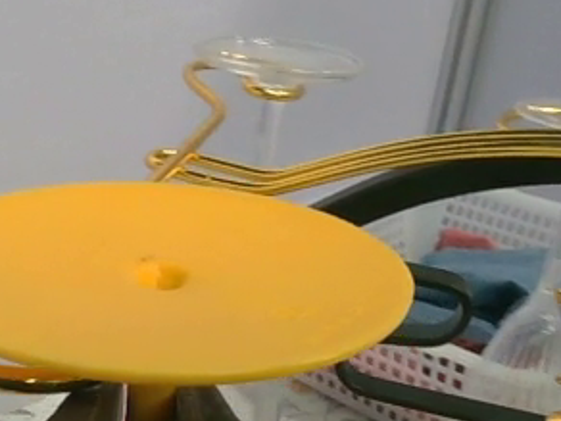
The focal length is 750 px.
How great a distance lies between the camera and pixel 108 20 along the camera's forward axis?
1.681 ft

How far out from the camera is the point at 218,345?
0.303 feet

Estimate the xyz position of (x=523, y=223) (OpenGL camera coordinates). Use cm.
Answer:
(23.1, -1.5, -76.8)

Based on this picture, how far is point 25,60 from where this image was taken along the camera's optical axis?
18.65 inches

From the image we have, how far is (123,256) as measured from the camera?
0.111 meters

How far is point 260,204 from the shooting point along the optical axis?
0.135 m

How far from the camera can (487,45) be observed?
2.746 feet

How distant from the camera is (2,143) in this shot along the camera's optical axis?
1.570ft

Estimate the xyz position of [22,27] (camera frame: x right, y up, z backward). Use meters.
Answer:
(-0.163, 0.116, -0.465)

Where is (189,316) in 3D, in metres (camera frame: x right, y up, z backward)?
(-0.012, -0.014, -0.098)

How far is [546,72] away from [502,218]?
15.1 cm

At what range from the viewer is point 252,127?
0.654m

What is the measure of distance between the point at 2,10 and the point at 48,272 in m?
0.397

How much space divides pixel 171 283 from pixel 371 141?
0.698m

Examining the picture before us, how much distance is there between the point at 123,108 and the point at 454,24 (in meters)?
0.423

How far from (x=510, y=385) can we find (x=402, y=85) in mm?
415

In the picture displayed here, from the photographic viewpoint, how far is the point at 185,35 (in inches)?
22.32

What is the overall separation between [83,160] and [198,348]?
46.5cm
